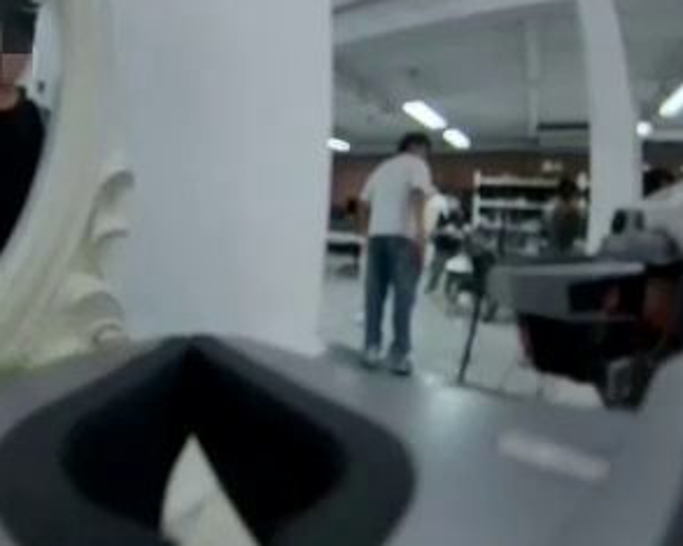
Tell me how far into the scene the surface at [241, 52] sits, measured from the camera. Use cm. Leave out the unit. 44.9
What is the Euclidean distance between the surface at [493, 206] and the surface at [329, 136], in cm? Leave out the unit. 583.7
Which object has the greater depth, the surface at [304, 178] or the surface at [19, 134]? surface at [304, 178]
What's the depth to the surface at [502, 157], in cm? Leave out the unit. 580.9
